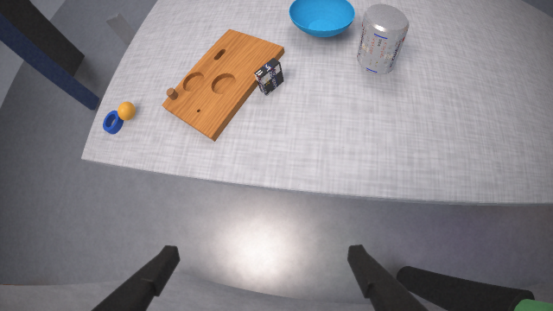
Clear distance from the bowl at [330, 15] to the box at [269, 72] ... 8.8 centimetres
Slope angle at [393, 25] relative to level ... 1°
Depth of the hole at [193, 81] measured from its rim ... 1.2 centimetres
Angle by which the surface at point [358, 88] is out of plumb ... 90°
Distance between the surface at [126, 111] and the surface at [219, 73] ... 20.5 centimetres
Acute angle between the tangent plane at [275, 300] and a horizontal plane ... 90°
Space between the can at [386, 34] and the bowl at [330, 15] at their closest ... 3.0 centimetres
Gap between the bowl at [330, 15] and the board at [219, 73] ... 4.6 centimetres
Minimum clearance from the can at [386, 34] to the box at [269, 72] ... 14.2 centimetres
